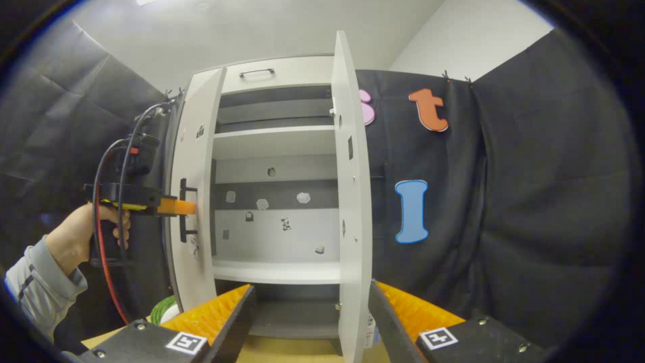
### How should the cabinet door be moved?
Grip its handle and swing it gently.

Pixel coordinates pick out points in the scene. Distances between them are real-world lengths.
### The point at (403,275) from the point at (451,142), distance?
~28.7in

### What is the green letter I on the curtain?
The letter I is blue, not green.

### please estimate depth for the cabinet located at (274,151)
~30.1in

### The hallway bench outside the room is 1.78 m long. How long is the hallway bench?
1.78 m

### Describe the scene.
A white cabinet with its doors open stands in front of black curtains, with stickers on the back panel inside. Colorful letters hang on the curtain to the right, and a hand on the left holds a gripper tool at a door handle. Black and orange gripper jaws show at the bottom.

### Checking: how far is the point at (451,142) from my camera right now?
~34.6in

